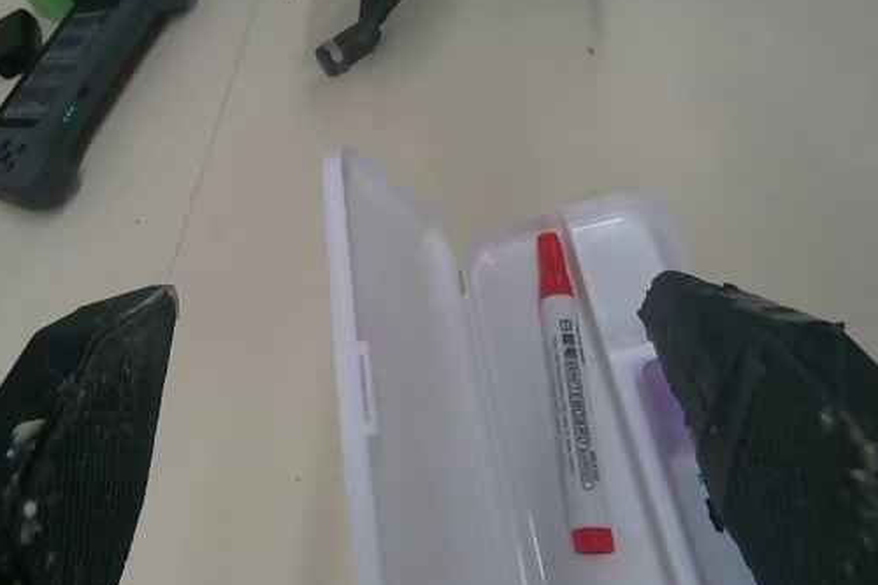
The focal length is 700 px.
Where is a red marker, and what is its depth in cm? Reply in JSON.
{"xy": [587, 505], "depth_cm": 25.0}
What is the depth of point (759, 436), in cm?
7.4
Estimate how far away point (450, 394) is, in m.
0.27
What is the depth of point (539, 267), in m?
0.30
